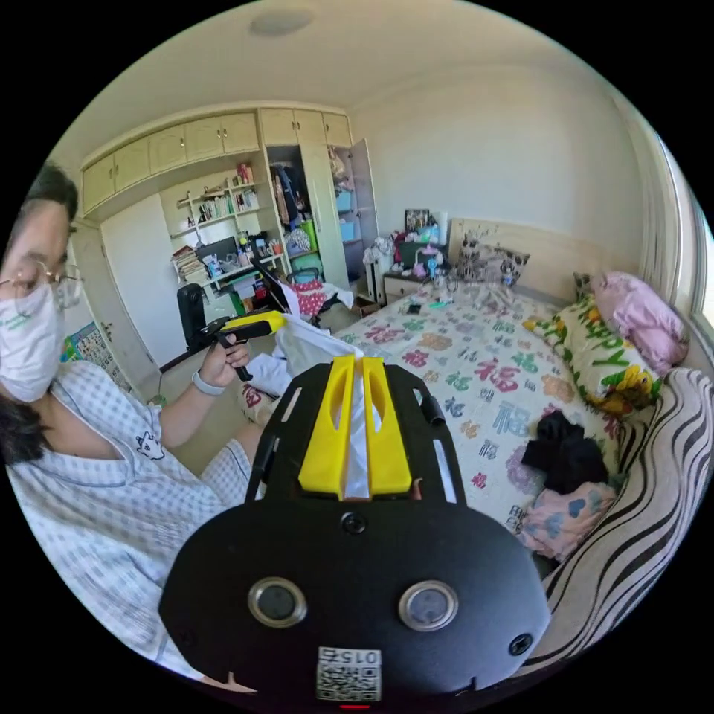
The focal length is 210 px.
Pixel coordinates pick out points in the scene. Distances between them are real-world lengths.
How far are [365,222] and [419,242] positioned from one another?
1265 millimetres

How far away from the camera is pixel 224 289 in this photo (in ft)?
7.17

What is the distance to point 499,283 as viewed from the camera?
150.5 centimetres

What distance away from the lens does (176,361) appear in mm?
2341

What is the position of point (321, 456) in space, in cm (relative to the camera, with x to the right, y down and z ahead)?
(-1.3, 3.1, 6.8)

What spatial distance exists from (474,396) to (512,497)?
424 mm

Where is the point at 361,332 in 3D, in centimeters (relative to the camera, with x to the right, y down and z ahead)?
(1.7, -20.7, 133.7)

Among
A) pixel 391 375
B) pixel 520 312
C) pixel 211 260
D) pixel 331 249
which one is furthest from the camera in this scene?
pixel 331 249

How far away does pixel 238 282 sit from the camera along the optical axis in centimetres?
225.2

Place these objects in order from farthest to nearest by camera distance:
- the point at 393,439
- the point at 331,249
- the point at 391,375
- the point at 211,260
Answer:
1. the point at 331,249
2. the point at 211,260
3. the point at 391,375
4. the point at 393,439

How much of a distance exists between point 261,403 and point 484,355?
43.97 inches

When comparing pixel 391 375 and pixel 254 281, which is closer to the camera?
pixel 391 375

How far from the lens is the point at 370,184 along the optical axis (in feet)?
7.40

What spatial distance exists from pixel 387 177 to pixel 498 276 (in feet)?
6.18

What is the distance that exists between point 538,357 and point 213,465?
1522mm

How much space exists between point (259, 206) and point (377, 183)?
1.57 m

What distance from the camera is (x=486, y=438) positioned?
623 millimetres

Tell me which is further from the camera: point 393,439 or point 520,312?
point 520,312

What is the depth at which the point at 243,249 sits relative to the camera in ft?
7.04

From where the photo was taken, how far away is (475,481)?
1.697 feet

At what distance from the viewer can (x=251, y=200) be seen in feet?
6.64

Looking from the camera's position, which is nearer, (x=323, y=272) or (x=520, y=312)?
(x=520, y=312)

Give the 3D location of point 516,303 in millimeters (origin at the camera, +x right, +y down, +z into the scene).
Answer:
(1309, -499, 1408)
